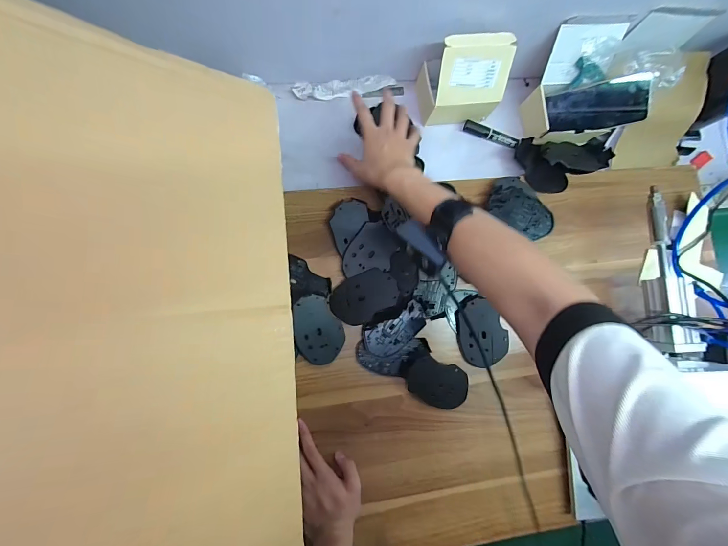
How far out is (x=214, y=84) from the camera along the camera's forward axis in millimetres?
203

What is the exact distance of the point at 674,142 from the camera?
2.030ft

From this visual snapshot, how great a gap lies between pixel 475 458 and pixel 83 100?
1.964 ft

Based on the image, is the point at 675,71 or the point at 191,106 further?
the point at 675,71

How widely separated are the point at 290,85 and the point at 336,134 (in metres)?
0.118

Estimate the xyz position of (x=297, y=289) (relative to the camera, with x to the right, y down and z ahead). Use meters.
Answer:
(-0.108, 0.027, 0.516)

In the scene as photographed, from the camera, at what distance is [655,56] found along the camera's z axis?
1.661ft

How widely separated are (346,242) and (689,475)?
43.0 centimetres

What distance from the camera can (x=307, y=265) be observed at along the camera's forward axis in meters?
0.518

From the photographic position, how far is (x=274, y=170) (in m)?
0.219

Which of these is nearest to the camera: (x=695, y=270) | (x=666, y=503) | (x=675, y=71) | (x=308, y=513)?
(x=666, y=503)

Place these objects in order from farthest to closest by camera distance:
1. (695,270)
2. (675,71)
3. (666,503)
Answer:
(695,270), (675,71), (666,503)

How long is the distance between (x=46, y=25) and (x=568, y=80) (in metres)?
0.688

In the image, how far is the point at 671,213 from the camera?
60.1 centimetres

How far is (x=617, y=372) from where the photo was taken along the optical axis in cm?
21.0

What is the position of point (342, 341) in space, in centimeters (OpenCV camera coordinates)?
(-3.4, 11.1, 51.0)

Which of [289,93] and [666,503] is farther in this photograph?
[289,93]

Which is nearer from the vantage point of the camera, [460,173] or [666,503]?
[666,503]

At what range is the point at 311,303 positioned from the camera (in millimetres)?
488

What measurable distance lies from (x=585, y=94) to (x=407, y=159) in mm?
353

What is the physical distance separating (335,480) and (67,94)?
514mm

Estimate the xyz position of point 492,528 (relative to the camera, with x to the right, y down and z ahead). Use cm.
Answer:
(20.7, 41.1, 51.0)

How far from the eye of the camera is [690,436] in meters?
0.169
